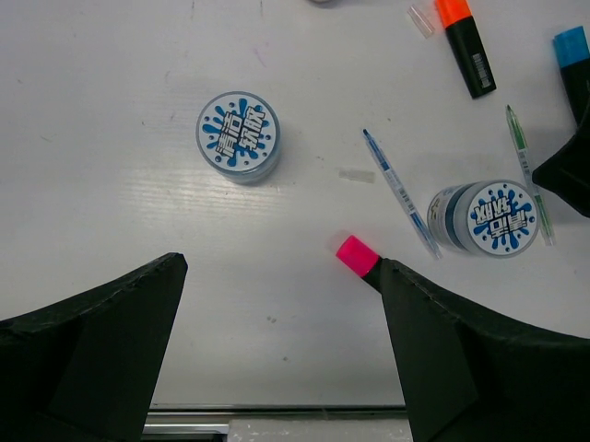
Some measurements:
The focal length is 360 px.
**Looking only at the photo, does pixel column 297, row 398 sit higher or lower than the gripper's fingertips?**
lower

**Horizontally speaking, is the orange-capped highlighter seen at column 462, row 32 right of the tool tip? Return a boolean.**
true

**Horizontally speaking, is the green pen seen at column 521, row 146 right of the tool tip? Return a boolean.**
true

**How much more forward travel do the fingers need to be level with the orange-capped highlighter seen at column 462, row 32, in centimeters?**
~27.4 cm

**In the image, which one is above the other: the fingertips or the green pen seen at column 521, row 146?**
the green pen seen at column 521, row 146

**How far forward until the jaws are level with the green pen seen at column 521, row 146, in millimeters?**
~207 mm

